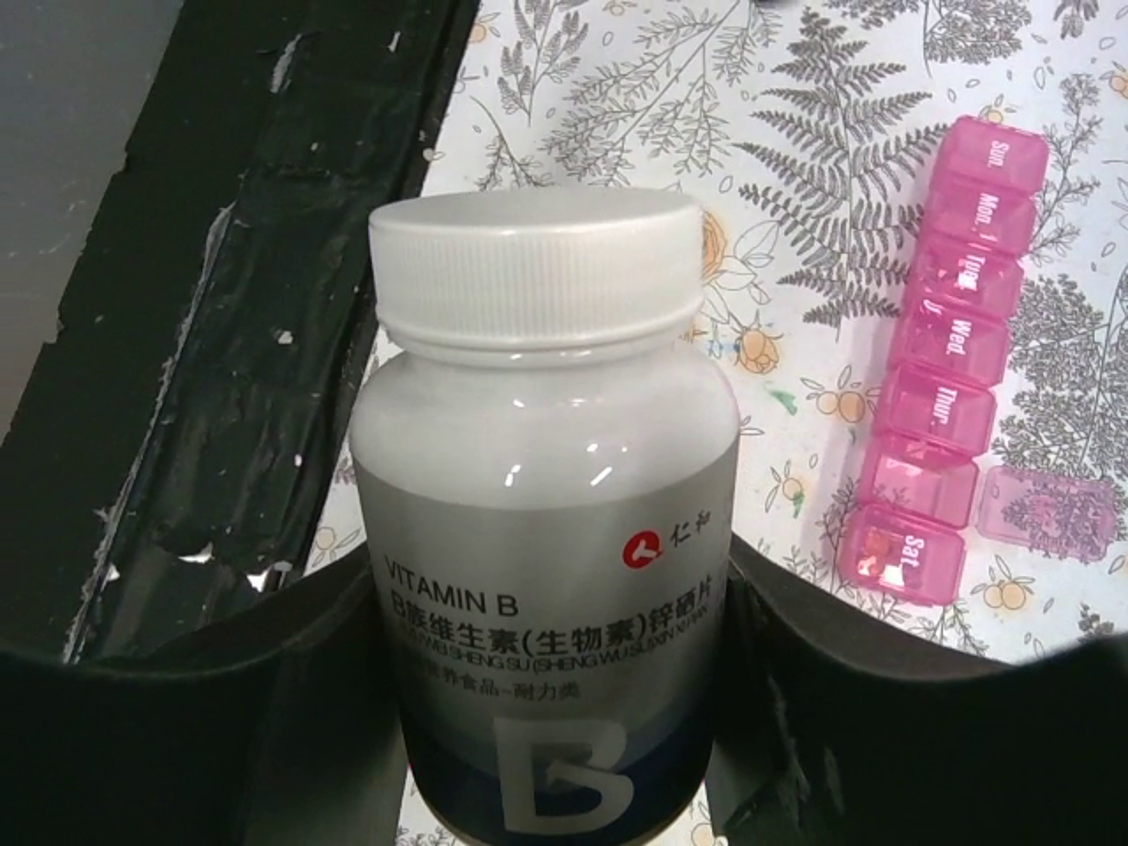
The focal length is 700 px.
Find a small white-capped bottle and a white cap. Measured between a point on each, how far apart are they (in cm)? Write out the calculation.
Small white-capped bottle: pixel (547, 441), depth ≈ 7.1 cm
White cap: pixel (534, 268), depth ≈ 6.7 cm
Offset in the image plane ≈ 1.7 cm
Depth offset = 7.1 − 6.7 = 0.4 cm
Total distance = √(offset in the image plane² + depth offset²) = √(1.7² + 0.4²) = 1.7 cm
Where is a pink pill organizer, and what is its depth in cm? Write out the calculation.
Pixel: (903, 550)
Edge pixels: (891, 347), (1001, 374)
Span in pixels = √((1001 − 891)² + (374 − 347)²) = 113 px
Physical span ≈ 4.1 cm
Distance from the camera = focal length × physical span / span in pixels = 700 × 4.1 / 113 = 25.4 cm
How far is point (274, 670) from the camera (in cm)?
6.7
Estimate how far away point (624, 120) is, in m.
0.307
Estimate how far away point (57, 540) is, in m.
0.264
